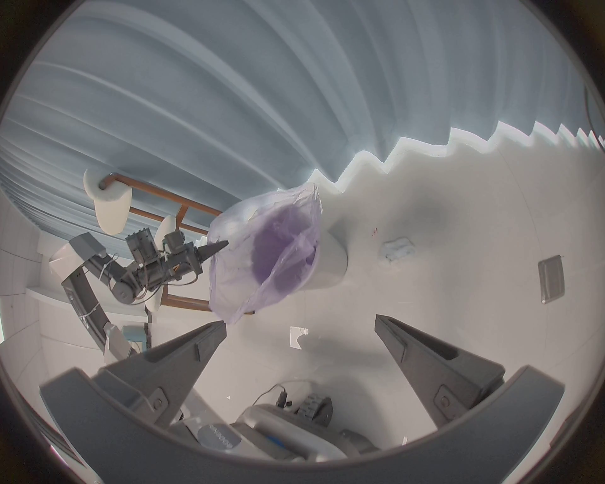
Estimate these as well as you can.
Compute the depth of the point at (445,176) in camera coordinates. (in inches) 15.2
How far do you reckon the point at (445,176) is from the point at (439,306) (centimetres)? 38.7
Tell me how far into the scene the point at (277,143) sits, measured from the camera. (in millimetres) 523
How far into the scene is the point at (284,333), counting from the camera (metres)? 0.523
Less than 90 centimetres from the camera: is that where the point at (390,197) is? yes
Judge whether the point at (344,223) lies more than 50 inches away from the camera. no
